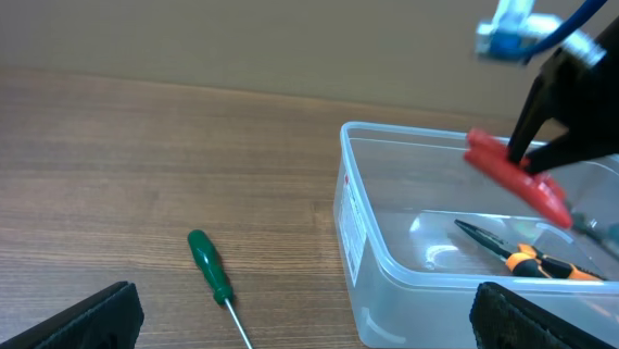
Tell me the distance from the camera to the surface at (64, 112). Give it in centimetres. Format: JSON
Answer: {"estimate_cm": 45.2}
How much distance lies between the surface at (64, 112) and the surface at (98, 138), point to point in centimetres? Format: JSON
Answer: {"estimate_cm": 8.2}
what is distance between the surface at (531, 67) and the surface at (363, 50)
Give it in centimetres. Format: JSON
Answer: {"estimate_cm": 31.5}
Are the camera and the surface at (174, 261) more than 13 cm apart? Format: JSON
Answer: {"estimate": true}
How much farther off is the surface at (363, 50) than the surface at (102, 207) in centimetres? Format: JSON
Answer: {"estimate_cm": 25.0}
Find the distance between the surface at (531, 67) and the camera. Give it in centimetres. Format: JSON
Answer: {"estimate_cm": 62.8}
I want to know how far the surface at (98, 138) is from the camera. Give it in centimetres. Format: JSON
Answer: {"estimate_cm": 41.7}
